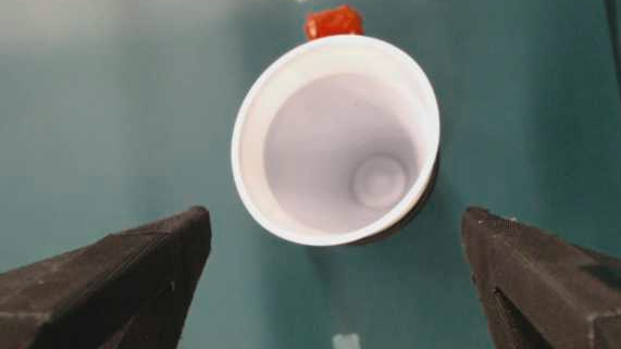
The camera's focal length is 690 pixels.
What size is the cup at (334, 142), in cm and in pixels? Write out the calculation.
Physical size ~ 7.7 cm
Endpoints: (334, 36), (334, 245)
Size in pixels = 245 - 36 = 209 px
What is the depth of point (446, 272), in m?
0.323
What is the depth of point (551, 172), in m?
0.324
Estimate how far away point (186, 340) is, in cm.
32.4
